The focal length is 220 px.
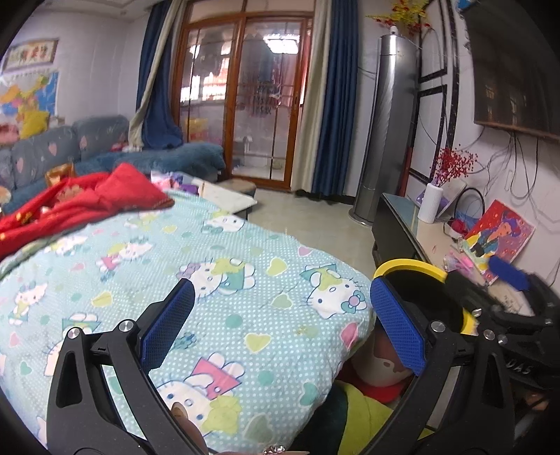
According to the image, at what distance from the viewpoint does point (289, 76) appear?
2019 millimetres

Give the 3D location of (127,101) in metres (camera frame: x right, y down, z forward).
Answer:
(-2.239, -1.781, 2.192)

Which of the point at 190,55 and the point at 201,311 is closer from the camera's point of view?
the point at 201,311

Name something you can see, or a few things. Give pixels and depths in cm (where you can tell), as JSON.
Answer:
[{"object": "cartoon-cat quilt", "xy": [210, 280], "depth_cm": 29.8}, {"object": "red cloth", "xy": [88, 200]}, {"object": "white vase", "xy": [429, 203], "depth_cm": 89.6}]

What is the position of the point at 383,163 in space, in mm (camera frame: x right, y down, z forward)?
(878, -505, 1624)

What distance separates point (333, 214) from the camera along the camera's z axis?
1.987 m

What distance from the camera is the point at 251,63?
6.583 ft

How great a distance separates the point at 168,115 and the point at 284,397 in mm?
2850

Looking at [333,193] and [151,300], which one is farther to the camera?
[333,193]

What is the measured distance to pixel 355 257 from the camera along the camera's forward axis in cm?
138.6

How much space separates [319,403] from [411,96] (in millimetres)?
2088

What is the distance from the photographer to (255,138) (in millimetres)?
2391

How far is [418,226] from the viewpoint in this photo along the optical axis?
0.878m

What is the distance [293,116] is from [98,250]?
88.77 inches

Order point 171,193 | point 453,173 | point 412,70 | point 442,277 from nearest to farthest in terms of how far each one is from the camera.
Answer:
point 442,277
point 171,193
point 453,173
point 412,70

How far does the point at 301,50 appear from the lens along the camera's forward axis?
1795 millimetres

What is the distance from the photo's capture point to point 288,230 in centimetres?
164.1

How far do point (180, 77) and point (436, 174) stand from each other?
2.906 meters
